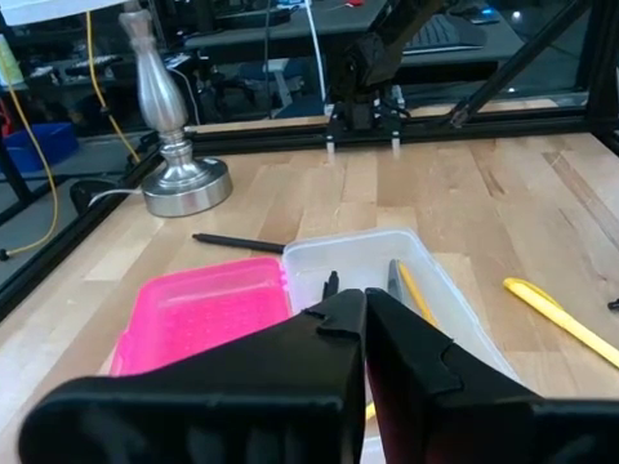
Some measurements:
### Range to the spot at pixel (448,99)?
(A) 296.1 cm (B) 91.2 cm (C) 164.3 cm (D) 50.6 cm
B

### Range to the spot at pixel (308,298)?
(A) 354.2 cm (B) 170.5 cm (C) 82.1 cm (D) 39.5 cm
D

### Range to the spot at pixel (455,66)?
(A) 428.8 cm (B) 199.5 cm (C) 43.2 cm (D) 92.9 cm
D

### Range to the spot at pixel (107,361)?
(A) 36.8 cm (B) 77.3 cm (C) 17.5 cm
A

